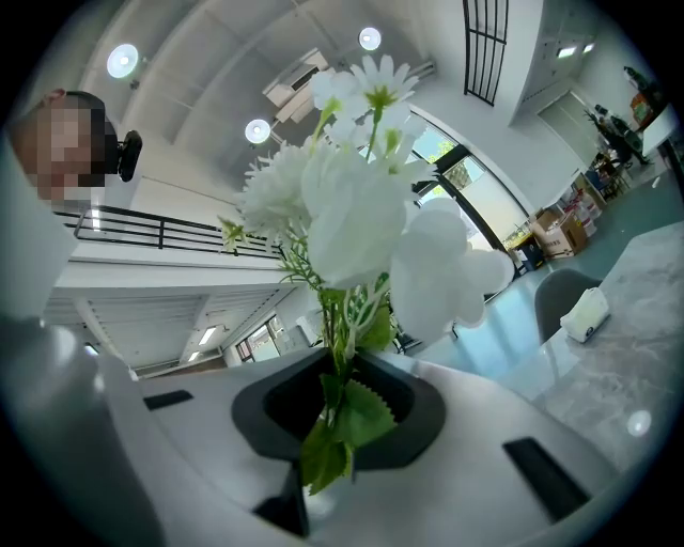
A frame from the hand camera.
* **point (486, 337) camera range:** 1.5 metres
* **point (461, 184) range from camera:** 2.6 metres
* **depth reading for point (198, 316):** 2.3 metres
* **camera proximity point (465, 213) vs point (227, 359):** point (465, 213)
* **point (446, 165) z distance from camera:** 2.6 metres
